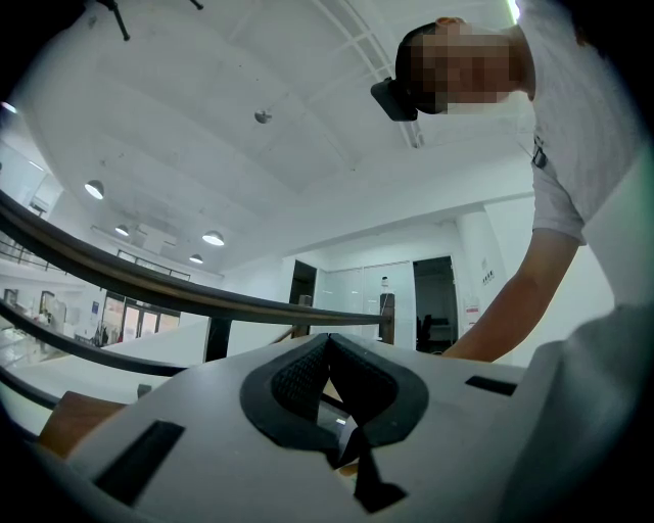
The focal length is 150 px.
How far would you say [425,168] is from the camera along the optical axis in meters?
1.998

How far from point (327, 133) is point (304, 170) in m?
1.047

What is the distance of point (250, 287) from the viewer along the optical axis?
4818 millimetres

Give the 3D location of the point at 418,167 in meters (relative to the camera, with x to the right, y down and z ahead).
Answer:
(1.461, -1.536, 2.075)

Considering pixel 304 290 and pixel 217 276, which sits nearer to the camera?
pixel 304 290

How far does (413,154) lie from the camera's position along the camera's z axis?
2177 millimetres

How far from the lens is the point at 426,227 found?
3.747 m

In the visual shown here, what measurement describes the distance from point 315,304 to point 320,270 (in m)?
1.155

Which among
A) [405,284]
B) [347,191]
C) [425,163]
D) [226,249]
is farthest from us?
[226,249]

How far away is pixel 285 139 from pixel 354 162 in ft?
4.822

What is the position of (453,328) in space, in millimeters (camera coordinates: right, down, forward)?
(3030, 1643, 2979)

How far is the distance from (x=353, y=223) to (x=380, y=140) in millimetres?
1706

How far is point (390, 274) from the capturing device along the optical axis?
13.447 feet

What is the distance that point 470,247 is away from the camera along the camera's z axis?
98.55 inches

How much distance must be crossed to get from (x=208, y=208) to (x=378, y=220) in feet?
16.755

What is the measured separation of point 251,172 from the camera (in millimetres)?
3162

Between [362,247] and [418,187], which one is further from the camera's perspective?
[362,247]

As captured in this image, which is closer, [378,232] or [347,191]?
[378,232]

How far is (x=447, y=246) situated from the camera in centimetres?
334.6

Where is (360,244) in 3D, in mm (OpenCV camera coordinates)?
(1000, -524, 4805)

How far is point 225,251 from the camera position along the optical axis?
20.851 feet

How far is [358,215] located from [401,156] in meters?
1.367

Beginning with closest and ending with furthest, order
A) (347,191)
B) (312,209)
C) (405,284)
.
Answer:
(347,191)
(312,209)
(405,284)
